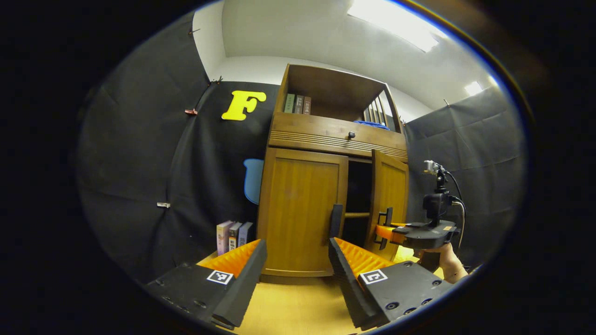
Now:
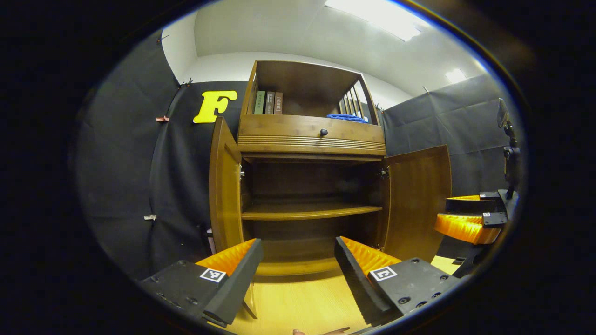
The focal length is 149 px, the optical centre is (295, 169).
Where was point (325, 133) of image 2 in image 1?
[352, 136]
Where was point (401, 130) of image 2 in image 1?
[422, 143]
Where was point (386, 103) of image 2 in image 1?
[408, 117]
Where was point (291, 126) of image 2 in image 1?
[321, 127]
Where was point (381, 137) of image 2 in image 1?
[404, 145]
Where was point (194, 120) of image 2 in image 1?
[223, 116]
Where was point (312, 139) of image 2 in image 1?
[340, 140]
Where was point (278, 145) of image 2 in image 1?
[308, 143]
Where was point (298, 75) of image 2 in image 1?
[327, 82]
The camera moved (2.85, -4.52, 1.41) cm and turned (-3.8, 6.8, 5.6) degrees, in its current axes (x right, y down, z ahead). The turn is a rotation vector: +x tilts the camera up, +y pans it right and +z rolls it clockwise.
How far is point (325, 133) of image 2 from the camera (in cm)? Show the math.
In image 1: (352, 136)
Lens distortion: too large to triangulate
Estimated depth ≈ 47.6 cm
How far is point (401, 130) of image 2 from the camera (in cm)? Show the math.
In image 1: (422, 143)
Lens distortion: too large to triangulate
Estimated depth ≈ 109.7 cm
